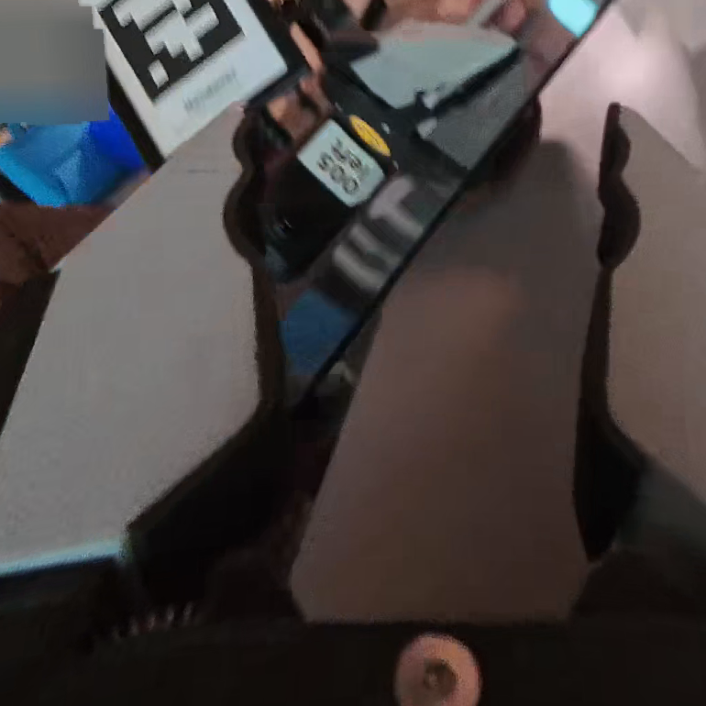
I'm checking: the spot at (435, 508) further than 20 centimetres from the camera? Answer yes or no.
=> Yes
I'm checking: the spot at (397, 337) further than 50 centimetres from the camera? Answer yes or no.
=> No
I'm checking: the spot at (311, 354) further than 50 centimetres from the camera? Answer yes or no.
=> No
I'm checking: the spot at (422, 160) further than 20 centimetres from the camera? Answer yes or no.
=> Yes
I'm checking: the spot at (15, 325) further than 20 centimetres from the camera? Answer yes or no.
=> No
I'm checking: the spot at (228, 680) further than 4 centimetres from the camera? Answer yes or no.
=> Yes
